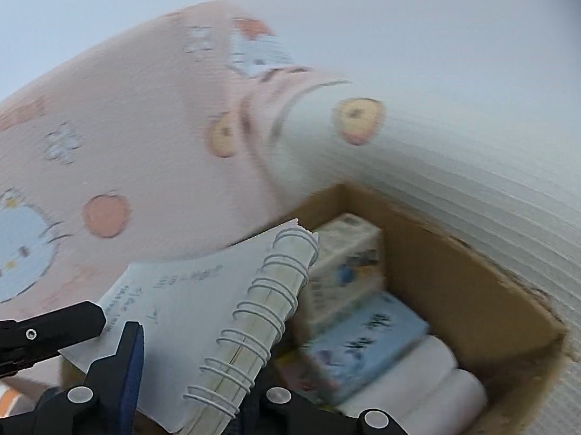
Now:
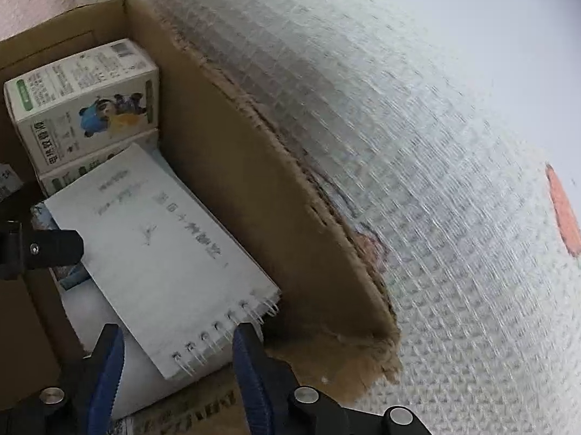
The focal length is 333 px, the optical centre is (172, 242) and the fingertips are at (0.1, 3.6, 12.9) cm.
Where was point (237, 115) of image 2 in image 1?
[445, 244]
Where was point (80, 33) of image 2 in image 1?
[319, 213]
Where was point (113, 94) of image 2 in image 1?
[356, 252]
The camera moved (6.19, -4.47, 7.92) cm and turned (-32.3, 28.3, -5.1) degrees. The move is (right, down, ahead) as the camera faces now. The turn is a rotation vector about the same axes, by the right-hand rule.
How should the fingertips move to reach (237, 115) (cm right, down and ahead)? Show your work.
Match in image 1: (445, 244)
Lens distortion: too large to triangulate
Depth: about 13.3 cm
Right of the camera: about 2.8 cm
Down from the camera: about -5.4 cm
Offset = (right, down, depth) - fingertips = (2.8, -5.4, 13.3) - (0.1, 3.6, 12.9) = (2.7, -9.0, 0.4) cm
Would the fingertips close on that exact spot? no
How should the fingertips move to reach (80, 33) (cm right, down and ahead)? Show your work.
Match in image 1: (319, 213)
Lens distortion: too large to triangulate
Depth: about 17.2 cm
Right of the camera: about -5.7 cm
Down from the camera: about -13.0 cm
Offset = (right, down, depth) - fingertips = (-5.7, -13.0, 17.2) - (0.1, 3.6, 12.9) = (-5.8, -16.6, 4.3) cm
Would the fingertips close on that exact spot? no
